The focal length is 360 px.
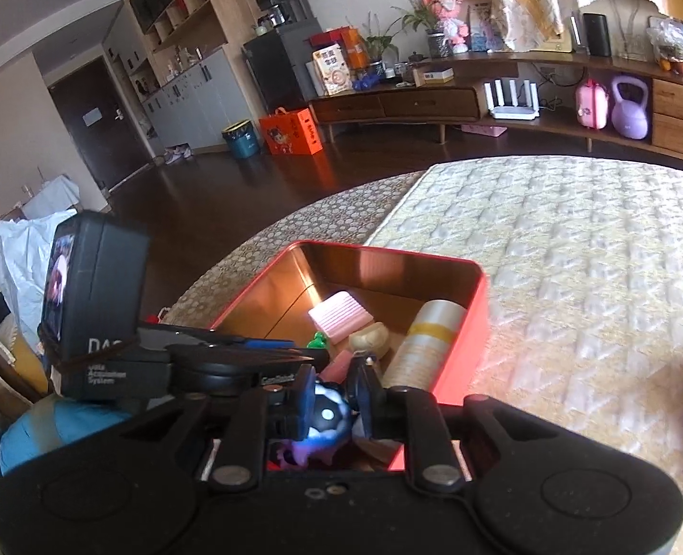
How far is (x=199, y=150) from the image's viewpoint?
363.4cm

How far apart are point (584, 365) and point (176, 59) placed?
4460 millimetres

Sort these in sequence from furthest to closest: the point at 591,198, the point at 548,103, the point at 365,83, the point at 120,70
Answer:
the point at 120,70, the point at 365,83, the point at 548,103, the point at 591,198

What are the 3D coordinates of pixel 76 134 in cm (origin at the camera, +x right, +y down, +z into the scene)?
(-372.9, -207.2, 370.3)

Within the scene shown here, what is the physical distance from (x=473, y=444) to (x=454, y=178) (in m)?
0.443

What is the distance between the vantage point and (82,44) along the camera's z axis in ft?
9.924

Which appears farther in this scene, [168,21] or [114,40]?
[114,40]

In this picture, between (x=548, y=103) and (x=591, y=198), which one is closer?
(x=591, y=198)

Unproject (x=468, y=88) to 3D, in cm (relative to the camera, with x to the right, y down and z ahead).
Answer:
(60.1, -89.6, 143.8)

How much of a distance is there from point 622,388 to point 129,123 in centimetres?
573.7

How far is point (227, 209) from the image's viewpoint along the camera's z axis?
2.046 m

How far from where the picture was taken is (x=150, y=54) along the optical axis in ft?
9.989

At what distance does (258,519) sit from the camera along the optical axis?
0.144ft

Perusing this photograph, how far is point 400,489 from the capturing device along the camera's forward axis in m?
0.052

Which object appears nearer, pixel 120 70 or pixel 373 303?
pixel 373 303

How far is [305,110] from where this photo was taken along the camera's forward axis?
6.905ft

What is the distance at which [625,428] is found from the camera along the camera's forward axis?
16.1 centimetres

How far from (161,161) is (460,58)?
432.8 cm

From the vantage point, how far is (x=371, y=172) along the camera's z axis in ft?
5.809

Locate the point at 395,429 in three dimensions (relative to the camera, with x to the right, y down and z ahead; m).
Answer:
(0.015, 0.042, 0.092)

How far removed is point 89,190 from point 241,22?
100.20 inches

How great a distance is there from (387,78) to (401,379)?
6.868ft

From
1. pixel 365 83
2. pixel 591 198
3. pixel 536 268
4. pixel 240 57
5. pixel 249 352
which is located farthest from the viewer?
pixel 240 57
